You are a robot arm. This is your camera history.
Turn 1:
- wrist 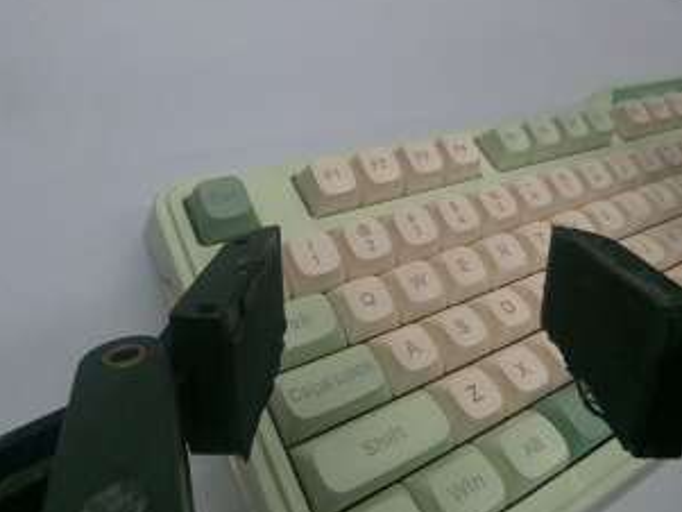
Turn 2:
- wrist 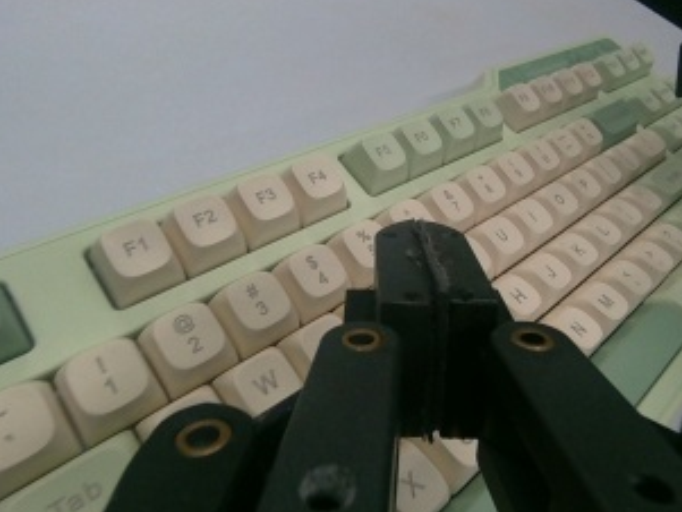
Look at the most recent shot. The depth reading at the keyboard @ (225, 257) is 14 cm.
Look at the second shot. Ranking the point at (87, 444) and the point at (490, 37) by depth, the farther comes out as the point at (490, 37).
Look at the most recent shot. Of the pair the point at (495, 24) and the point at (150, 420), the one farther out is the point at (495, 24).
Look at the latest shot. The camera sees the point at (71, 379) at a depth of 10 cm.
